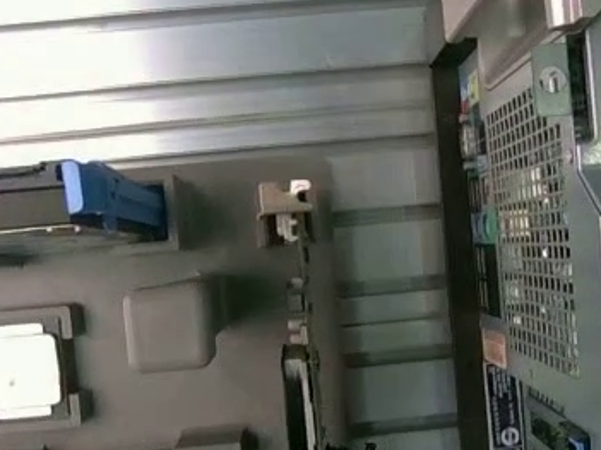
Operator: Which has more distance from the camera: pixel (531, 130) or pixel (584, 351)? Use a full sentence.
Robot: Between pixel (531, 130) and pixel (584, 351), the one that lies farther from the camera is pixel (531, 130).
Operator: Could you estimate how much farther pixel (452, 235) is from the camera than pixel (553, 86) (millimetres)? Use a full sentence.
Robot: With pixel (553, 86) set to zero depth, pixel (452, 235) sits at 135 mm.
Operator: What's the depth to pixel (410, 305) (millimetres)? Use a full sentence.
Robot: The distance between the lens and pixel (410, 305) is 375 mm.
